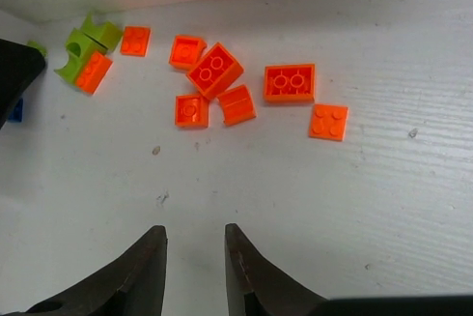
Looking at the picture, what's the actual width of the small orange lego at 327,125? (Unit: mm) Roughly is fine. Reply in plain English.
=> The small orange lego at 327,125 has a width of 16 mm.
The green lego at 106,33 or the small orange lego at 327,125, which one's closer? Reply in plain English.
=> Checking the small orange lego at 327,125 against the green lego at 106,33, the one with less depth is the small orange lego.
